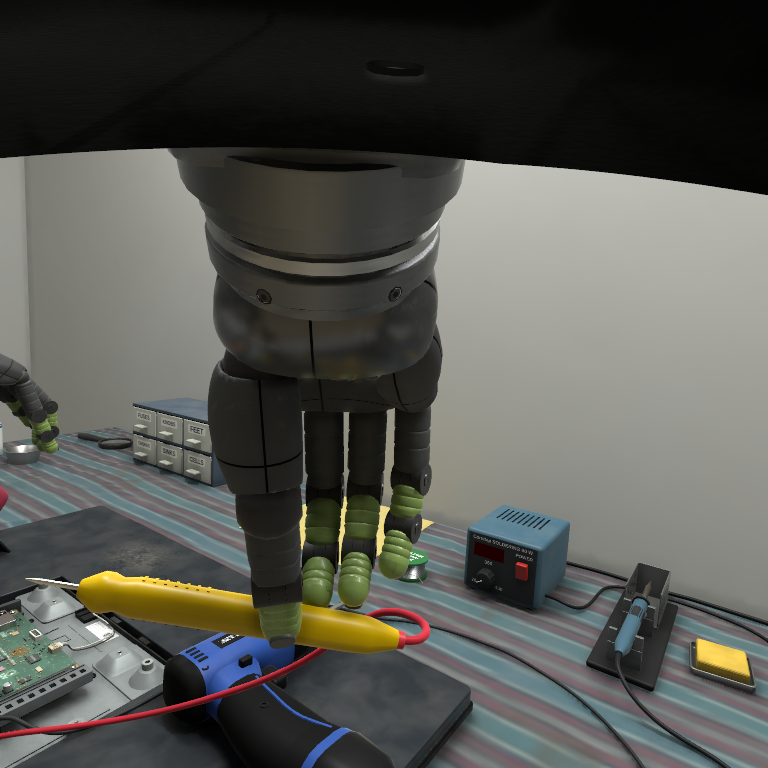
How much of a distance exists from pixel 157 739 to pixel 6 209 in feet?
6.921

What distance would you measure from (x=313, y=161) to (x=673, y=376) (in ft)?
2.699

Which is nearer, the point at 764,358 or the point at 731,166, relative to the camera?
the point at 731,166

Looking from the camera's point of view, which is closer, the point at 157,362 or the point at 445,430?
the point at 445,430

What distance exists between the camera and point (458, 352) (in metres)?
0.992

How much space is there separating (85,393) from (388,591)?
4.929ft

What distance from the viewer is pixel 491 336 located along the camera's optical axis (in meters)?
0.952

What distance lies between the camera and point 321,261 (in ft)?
0.371

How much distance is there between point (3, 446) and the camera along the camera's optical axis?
4.515 feet

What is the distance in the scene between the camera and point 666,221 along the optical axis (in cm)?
78.1

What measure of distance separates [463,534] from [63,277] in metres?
1.664

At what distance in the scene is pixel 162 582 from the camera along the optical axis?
203 millimetres

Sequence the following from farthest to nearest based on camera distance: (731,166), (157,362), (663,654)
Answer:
(157,362)
(663,654)
(731,166)

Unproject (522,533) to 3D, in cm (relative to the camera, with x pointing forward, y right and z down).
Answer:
(73.9, 19.2, 20.7)

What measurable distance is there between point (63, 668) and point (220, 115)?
641 mm

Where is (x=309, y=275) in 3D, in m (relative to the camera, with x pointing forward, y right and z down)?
(0.116, -0.016, -0.024)

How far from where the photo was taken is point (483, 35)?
5.0 centimetres

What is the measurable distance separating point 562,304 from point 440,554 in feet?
1.499

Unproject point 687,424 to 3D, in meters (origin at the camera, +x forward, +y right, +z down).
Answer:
(0.785, 0.447, 0.060)

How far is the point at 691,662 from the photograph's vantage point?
0.604m

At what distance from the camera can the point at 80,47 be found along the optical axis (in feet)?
0.108

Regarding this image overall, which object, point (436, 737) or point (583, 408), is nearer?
point (436, 737)

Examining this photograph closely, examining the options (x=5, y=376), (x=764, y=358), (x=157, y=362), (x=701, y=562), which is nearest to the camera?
(x=5, y=376)
